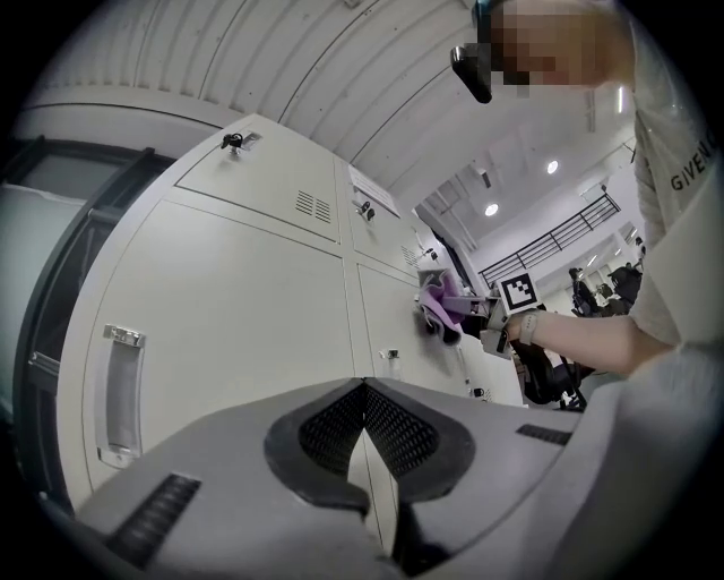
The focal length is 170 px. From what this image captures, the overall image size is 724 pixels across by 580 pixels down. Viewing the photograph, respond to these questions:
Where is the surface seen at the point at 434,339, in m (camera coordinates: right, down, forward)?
(0.162, 0.110, 0.353)

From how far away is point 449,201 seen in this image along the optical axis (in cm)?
405.2

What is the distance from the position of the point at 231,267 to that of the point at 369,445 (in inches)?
9.78

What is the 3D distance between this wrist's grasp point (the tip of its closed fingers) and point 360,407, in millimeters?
27

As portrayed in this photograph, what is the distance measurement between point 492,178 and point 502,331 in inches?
210.52

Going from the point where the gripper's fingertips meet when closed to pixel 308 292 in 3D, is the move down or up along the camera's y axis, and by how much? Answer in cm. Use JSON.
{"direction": "up", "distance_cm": 5.0}

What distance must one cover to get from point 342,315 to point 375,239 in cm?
22.2

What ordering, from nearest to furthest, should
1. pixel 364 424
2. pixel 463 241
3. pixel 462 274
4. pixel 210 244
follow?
pixel 364 424 < pixel 210 244 < pixel 462 274 < pixel 463 241

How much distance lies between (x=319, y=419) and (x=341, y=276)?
206 millimetres

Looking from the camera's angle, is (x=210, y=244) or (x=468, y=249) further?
(x=468, y=249)

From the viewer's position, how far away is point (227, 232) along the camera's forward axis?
0.534 ft

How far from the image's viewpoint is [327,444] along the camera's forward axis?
0.206 feet

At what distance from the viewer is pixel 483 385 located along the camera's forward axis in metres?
0.44

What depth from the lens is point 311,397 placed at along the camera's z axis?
0.249ft

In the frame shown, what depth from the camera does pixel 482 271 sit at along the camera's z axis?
5014 mm

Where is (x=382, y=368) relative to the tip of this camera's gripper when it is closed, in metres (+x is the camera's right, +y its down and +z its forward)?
(0.021, 0.056, 0.113)

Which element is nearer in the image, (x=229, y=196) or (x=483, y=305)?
(x=229, y=196)

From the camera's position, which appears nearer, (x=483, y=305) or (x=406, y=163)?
(x=483, y=305)

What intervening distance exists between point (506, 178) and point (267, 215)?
5.75 meters

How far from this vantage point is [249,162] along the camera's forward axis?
0.756ft

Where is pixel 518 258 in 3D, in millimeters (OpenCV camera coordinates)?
(4925, -972, 4208)

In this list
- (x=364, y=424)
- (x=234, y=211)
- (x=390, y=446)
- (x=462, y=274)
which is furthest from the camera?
(x=462, y=274)

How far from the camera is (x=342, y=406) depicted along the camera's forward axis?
7.9 centimetres

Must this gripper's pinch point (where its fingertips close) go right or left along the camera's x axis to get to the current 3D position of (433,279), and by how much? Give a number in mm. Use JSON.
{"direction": "right", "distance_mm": 144}

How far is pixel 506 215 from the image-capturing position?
4273 mm

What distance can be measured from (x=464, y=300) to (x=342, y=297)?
0.766ft

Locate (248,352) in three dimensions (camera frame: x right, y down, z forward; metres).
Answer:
(-0.102, 0.057, 0.131)
